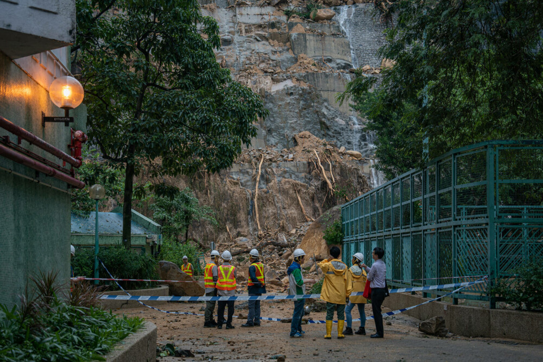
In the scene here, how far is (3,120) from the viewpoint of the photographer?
16.4 feet

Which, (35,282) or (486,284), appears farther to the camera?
(486,284)

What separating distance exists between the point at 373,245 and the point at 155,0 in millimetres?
10888

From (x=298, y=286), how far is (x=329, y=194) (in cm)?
3184

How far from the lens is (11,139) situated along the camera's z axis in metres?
5.84

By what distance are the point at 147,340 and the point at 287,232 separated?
97.7 ft

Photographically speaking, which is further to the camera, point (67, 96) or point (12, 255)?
point (67, 96)

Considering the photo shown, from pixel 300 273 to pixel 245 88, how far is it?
10.2 meters

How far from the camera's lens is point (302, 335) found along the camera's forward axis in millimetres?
9695

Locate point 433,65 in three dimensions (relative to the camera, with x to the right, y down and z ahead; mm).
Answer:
(3519, -2511, 10945)

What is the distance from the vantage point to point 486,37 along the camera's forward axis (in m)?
10.1

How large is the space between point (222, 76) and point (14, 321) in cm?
1444

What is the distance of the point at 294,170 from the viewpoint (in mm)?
43938

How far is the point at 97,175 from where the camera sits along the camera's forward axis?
56.2ft

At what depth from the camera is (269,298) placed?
1068 centimetres

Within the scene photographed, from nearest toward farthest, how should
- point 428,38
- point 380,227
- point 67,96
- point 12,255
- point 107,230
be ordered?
point 12,255
point 67,96
point 428,38
point 380,227
point 107,230

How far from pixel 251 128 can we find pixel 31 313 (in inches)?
533

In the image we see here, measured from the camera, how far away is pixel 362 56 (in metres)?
62.3

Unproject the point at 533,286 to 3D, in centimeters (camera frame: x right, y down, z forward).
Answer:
(421, 170, 809)

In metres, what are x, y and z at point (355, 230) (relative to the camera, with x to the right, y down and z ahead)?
(3.52, 2.07, 21.14)

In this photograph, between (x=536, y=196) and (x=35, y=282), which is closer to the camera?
(x=35, y=282)

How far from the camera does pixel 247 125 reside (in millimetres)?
17844

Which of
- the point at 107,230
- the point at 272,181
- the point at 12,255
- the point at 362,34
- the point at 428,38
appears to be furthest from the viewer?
the point at 362,34
